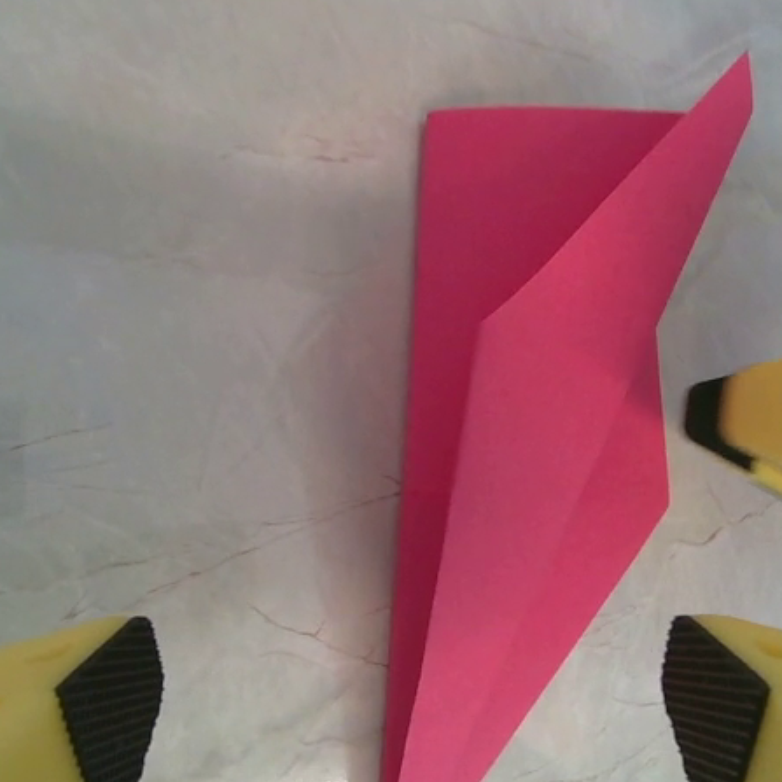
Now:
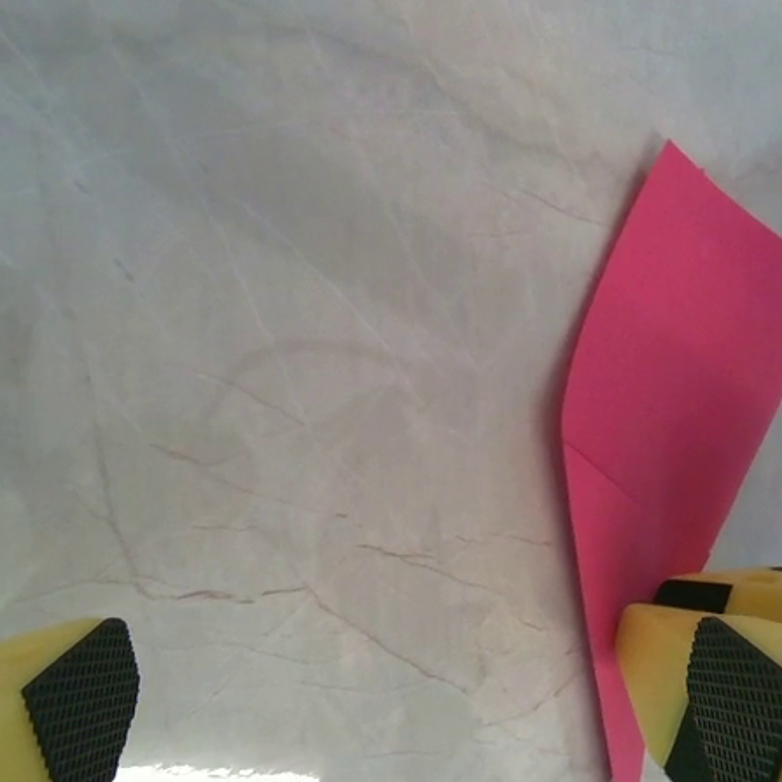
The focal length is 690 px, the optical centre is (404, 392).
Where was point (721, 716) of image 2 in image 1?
on the gripper
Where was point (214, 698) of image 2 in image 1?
out of view
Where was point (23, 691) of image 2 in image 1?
on the gripper
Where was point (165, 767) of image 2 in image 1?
out of view
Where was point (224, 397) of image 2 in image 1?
out of view
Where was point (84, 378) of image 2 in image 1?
out of view
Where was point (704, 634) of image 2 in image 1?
on the gripper
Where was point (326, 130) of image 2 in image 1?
out of view
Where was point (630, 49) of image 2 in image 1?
out of view
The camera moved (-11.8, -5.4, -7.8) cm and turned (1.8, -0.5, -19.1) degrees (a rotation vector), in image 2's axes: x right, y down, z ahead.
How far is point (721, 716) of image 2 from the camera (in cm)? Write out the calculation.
Same point in image 1: it moves with the camera, so can't triangulate
Depth by eye ~ 8.5 cm
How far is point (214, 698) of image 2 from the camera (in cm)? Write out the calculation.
Same point in image 1: out of view, so can't triangulate
Depth by eye ~ 14.1 cm
